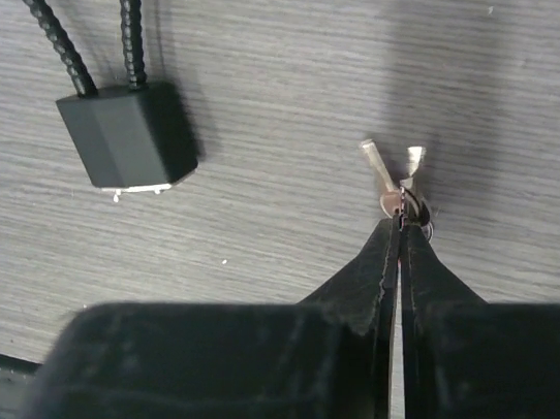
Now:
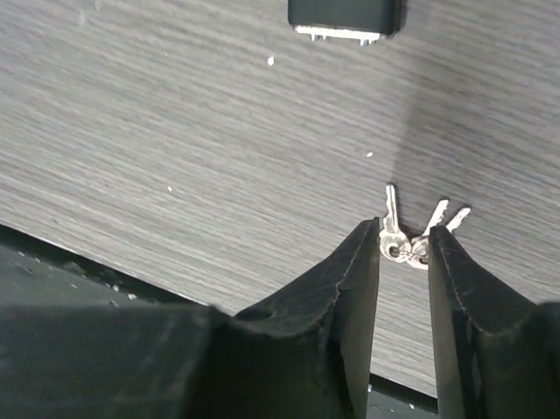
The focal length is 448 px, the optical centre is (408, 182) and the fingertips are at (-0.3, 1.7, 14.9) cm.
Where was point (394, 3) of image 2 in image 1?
[168, 156]
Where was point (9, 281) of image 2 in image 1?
out of view
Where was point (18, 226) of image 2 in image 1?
out of view
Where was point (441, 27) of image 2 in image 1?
[235, 152]
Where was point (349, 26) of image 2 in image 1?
[138, 184]
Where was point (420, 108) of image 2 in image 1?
[248, 220]
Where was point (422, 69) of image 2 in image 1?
[235, 189]
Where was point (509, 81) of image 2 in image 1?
[310, 187]
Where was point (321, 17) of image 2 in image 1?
[113, 181]
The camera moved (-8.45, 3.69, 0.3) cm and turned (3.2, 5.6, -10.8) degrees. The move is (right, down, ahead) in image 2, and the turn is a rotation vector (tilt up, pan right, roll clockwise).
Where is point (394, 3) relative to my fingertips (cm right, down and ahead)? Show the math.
In image 1: (168, 156)
Lens distortion: small
Without the rotation = (168, 156) rotated by (-3.2, -5.6, 10.8) degrees = (117, 129)
Disparity in x = 117 - 394 = -277 px
Pixels from centre = 117 - 408 = -291 px
Depth = (focal length * move right - pixels from centre * move ahead) / disparity = (448 * (-8.45) - (-291) * 0.3) / (-277) = (-3785.6 - (-87.3)) / (-277) = -3698.3 / (-277) = 13.4 cm
Right of the camera = (x - centre x) * depth / focal length = (394 - 408) * 13.4 / 448 = -0.4 cm
Down from the camera = (y - centre y) * depth / focal length = (3 - 182) * 13.4 / 448 = -5.4 cm
Offset = (right, down, depth) - fingertips = (-0.4, -5.4, 13.4) - (-0.3, 1.7, 14.9) = (-0.1, -7.1, -1.5) cm
If I closed now, would that point be between the fingertips? no
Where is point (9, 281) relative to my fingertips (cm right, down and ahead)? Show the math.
In image 1: out of view, so can't triangulate
Estimated depth: about 23.6 cm
Right of the camera: about -21.3 cm
Down from the camera: about 5.3 cm
Offset = (right, down, depth) - fingertips = (-21.3, 5.3, 23.6) - (-0.3, 1.7, 14.9) = (-21.0, 3.6, 8.7) cm
If I closed now, would that point be between the fingertips? no
